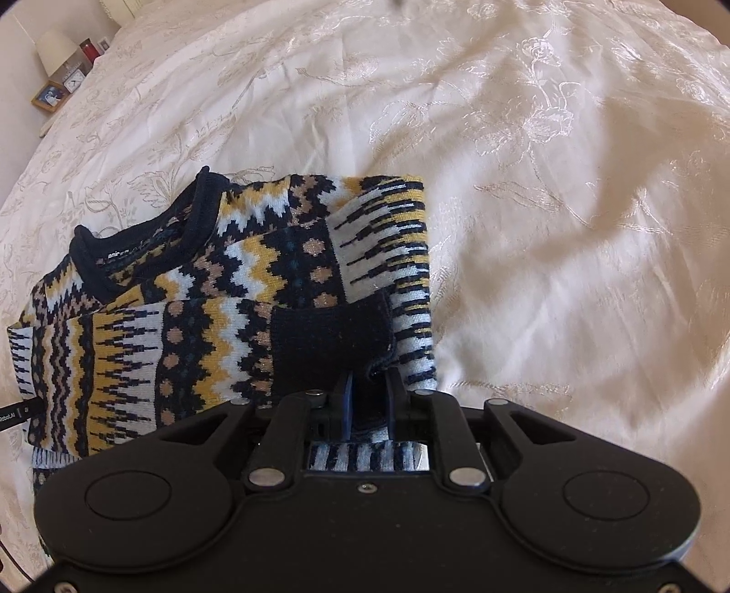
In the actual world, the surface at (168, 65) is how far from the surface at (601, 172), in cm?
59.6 cm.
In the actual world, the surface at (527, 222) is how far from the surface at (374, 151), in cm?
11.1 cm.
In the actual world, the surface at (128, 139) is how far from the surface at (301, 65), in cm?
24.3 cm.
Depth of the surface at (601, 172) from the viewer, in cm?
17.7 cm.
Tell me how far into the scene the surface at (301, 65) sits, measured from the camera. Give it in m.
0.268 m.
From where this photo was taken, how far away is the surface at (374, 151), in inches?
8.5 in.
